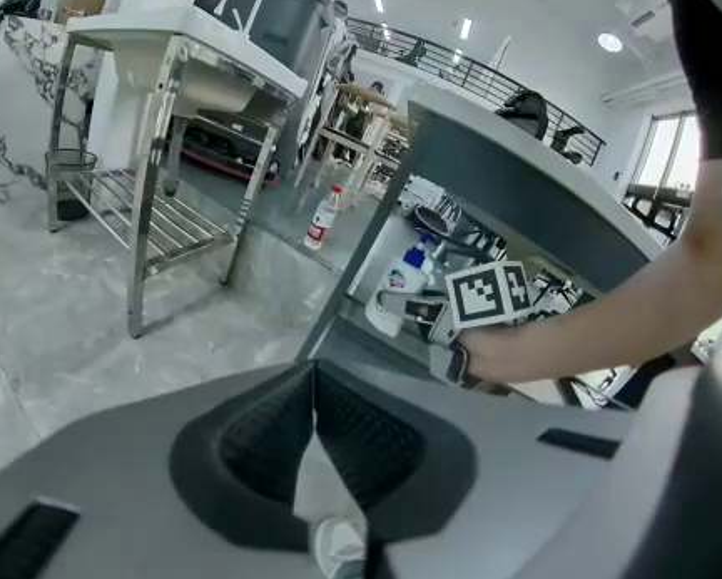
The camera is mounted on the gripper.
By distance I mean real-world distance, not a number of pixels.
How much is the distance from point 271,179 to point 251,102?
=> 49.9 centimeters
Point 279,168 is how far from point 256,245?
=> 65.3 centimeters
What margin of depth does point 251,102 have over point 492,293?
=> 33.3 centimeters
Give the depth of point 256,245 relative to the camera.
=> 84.0 centimeters
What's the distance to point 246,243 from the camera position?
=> 84.7 centimeters
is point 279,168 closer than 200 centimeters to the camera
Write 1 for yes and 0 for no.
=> 1
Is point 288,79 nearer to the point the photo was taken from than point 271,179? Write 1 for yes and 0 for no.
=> 1
